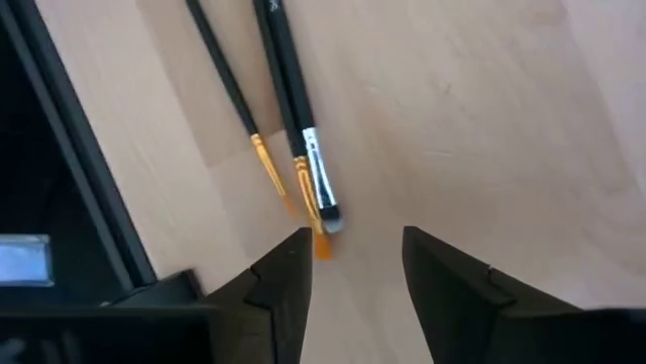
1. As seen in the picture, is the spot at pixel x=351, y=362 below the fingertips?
Yes.
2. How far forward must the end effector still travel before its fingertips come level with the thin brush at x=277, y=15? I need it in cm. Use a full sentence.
The forward distance from the fingertips along the tool axis to the thin brush at x=277, y=15 is 4.2 centimetres.
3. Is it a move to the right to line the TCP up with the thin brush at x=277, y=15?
No
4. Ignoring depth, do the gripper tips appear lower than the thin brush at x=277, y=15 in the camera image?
Yes.
